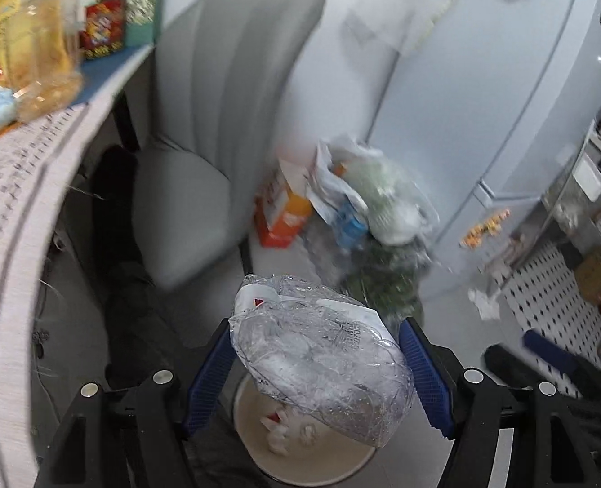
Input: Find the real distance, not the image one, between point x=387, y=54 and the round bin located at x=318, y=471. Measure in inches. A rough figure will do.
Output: roughly 45 in
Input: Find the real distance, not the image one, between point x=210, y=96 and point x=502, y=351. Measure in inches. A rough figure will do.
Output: roughly 27 in
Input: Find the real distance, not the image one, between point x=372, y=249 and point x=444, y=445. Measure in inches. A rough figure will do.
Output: roughly 31 in
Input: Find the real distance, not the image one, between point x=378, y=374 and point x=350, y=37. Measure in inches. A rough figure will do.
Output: roughly 36 in
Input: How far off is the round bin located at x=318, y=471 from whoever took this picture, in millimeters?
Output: roughly 354 mm
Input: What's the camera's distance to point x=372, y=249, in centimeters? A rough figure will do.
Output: roughly 79 cm
